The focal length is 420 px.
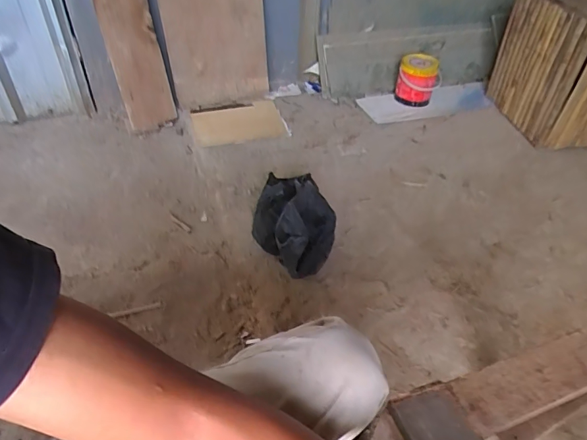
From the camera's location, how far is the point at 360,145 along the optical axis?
61.06 inches

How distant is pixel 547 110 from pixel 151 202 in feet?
4.509

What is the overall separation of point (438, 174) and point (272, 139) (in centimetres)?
60.6

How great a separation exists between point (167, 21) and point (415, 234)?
1353mm

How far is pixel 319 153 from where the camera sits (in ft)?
4.813

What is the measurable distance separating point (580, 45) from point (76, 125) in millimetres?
1770

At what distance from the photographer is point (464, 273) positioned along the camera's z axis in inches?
42.31

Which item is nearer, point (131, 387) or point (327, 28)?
point (131, 387)

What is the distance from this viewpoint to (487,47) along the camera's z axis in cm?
186.2

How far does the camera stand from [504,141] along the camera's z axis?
154.2 centimetres

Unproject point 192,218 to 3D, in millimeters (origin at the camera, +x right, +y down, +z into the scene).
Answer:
(-304, -5, 1253)

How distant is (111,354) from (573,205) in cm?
137.2

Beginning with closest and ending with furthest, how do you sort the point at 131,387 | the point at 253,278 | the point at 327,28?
1. the point at 131,387
2. the point at 253,278
3. the point at 327,28

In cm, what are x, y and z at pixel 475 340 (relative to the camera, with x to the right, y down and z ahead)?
(40.1, 26.5, 92.4)

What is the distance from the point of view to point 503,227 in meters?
1.206

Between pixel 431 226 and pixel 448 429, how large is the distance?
86.9 centimetres

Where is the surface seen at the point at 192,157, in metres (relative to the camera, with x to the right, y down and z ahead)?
(-0.362, -0.226, 1.506)

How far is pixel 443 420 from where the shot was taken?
40.4 centimetres

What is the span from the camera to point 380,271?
1088mm

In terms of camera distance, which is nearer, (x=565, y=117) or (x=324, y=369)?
(x=324, y=369)

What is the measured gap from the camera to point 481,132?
1586mm

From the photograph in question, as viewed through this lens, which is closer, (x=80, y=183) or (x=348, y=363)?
(x=348, y=363)

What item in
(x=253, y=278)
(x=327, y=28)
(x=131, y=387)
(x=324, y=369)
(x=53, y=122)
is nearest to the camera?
(x=131, y=387)
